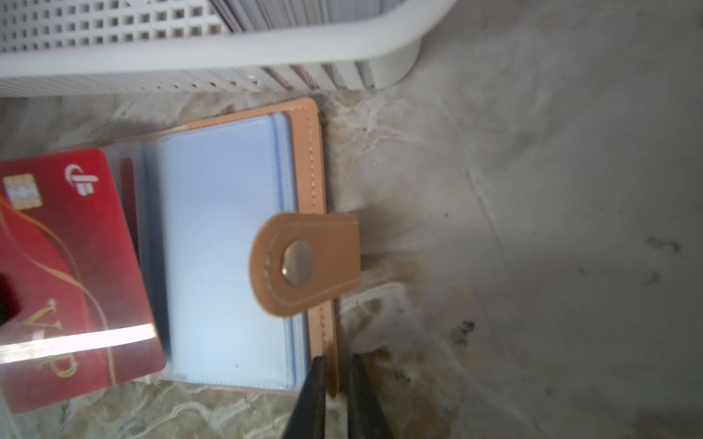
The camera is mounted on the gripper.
From the camera's point of view, is the red credit card seen at (x=60, y=272) more than 7 centimetres away?

Yes

From the camera's point of view, is the spot at (x=363, y=126) more than 14 centimetres away?

No

From the camera's point of view, is the spot at (x=345, y=377) more than 4 centimetres away?

Yes

From the camera's point of view, is the spot at (x=483, y=368) more than 6 centimetres away?

Yes

From the camera's point of view, is the spot at (x=631, y=142) more than 4 centimetres away?

Yes

From the camera's point of view, is the spot at (x=636, y=141) more than 15 centimetres away?

No

